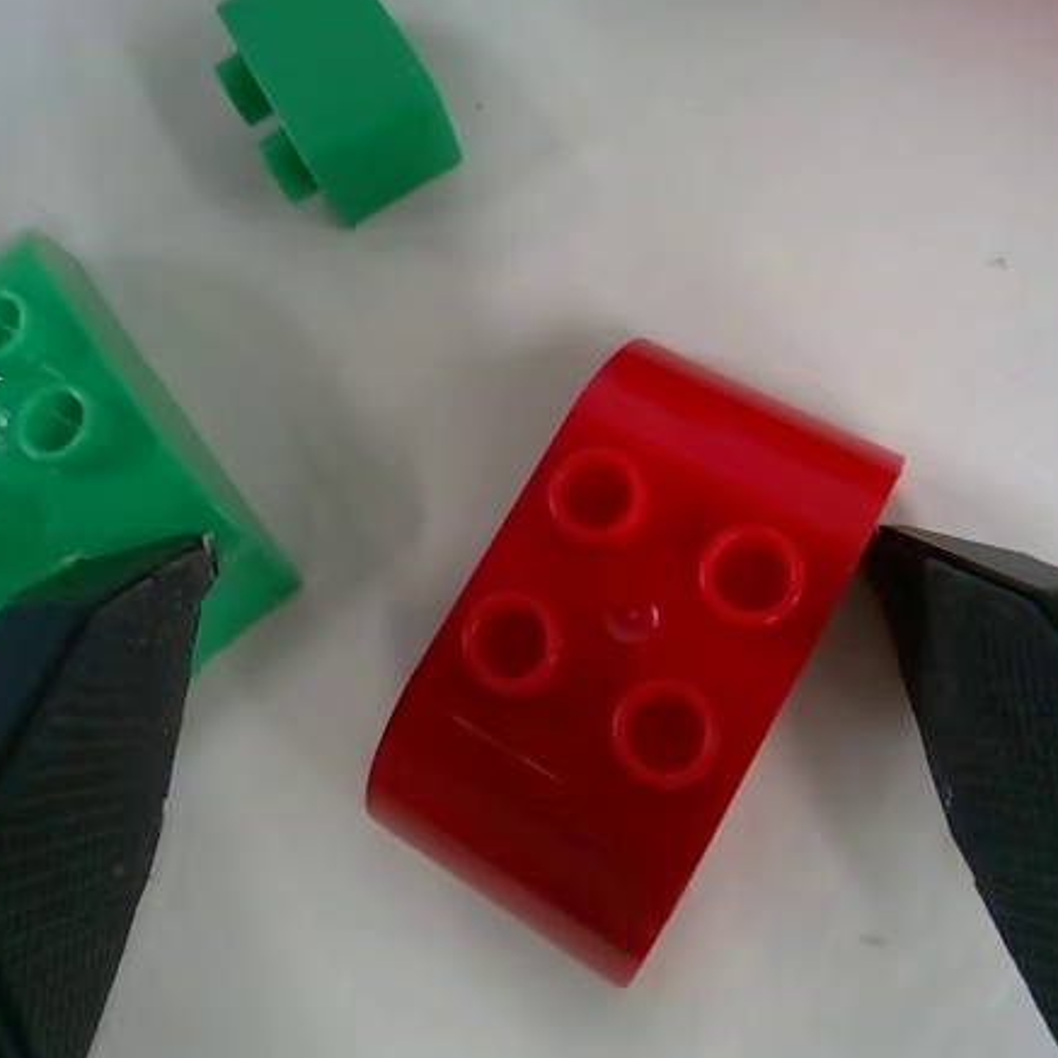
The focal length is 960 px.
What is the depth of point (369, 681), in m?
0.110
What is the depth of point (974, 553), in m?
0.088
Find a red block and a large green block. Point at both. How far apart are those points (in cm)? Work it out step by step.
Red block: at (642, 642), depth ≈ 8.7 cm
Large green block: at (54, 451), depth ≈ 10.5 cm
Gap in the image plane ≈ 6.5 cm
Depth gap = 10.5 - 8.7 = 1.8 cm
Straight-line distance = √(gap in the image plane² + depth gap²) = √(6.5² + 1.8²) = 6.7 cm
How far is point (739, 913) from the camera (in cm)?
9.5
